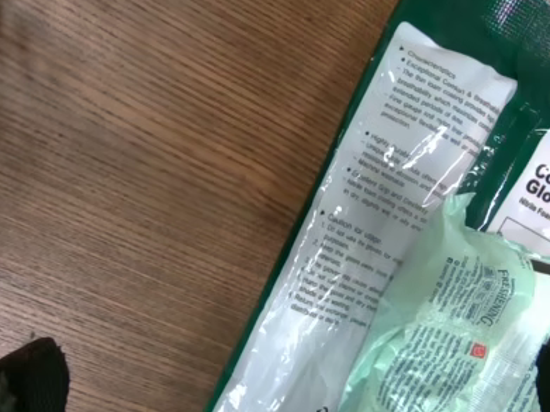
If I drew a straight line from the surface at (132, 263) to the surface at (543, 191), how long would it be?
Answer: Roughly 163 millimetres in a straight line.
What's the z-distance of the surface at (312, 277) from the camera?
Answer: The depth is 182 millimetres.
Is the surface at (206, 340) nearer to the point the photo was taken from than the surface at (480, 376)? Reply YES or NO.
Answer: NO
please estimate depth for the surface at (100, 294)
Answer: 180 millimetres, roughly.
